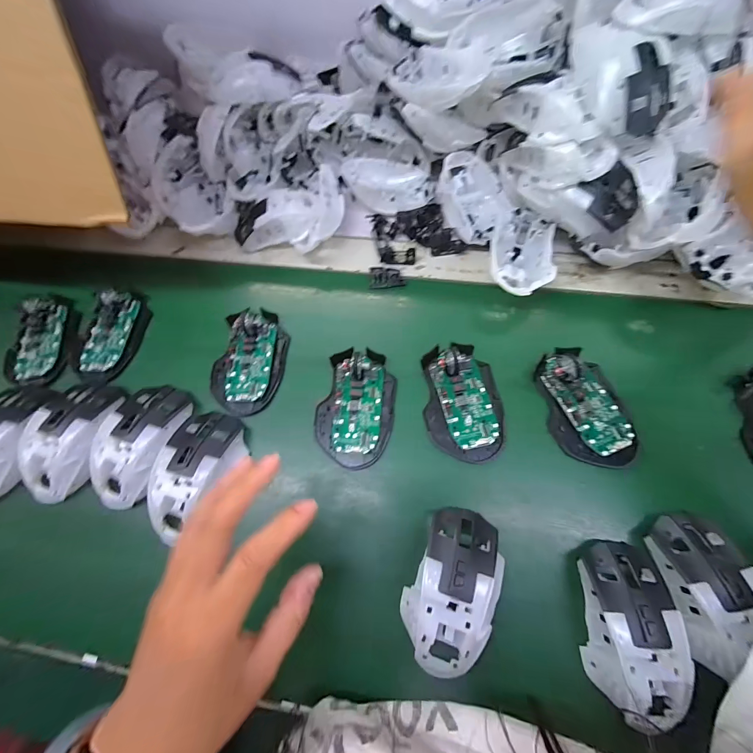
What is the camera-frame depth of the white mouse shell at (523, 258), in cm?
35.8
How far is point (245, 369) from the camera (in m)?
0.332
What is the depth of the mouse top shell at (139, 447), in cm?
30.5
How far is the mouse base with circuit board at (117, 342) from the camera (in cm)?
36.1
